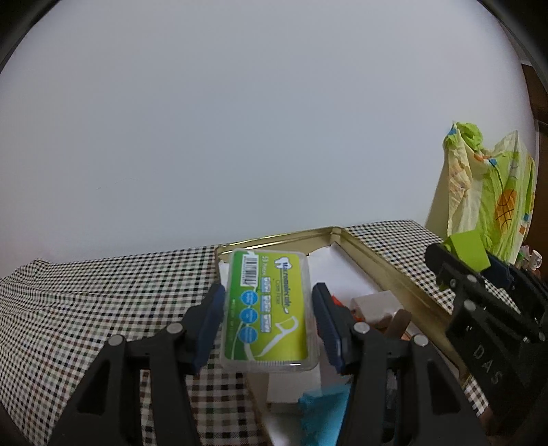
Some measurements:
- which nearer pixel 227,179 or the floss box @ 269,308: floss box @ 269,308
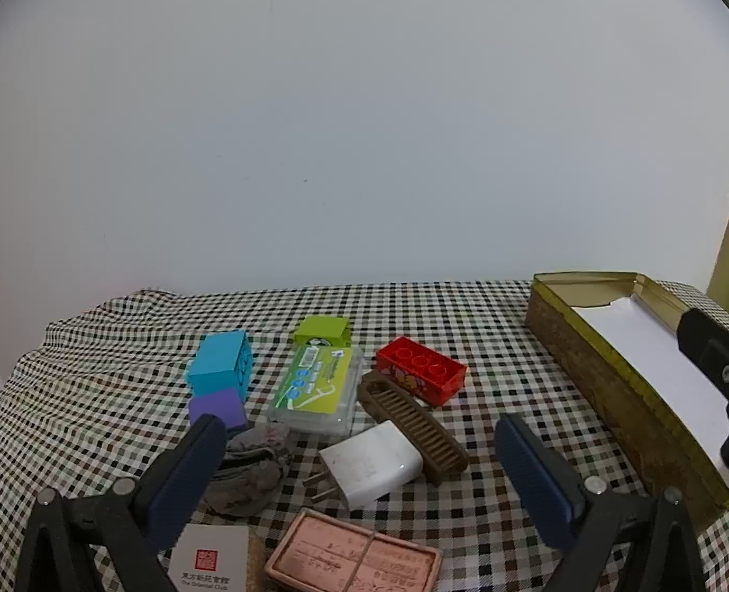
- which nearer the white plug adapter @ 373,463 or the white card @ 209,576: white card
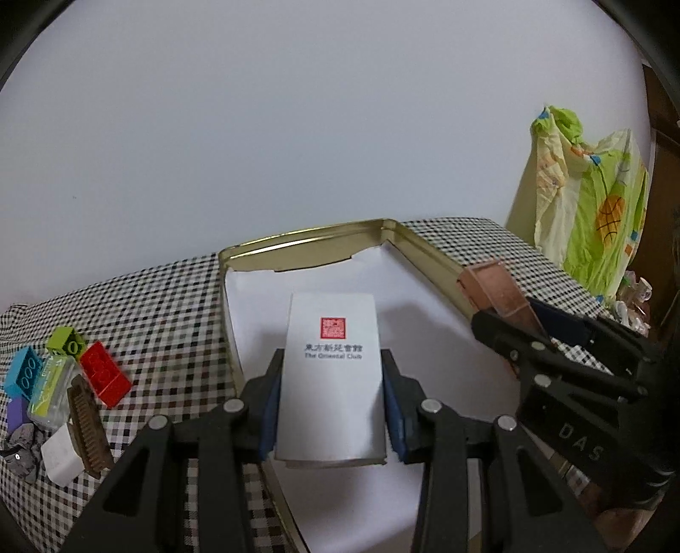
- which nearer pixel 196,302 or the red seal @ 333,328: red seal @ 333,328
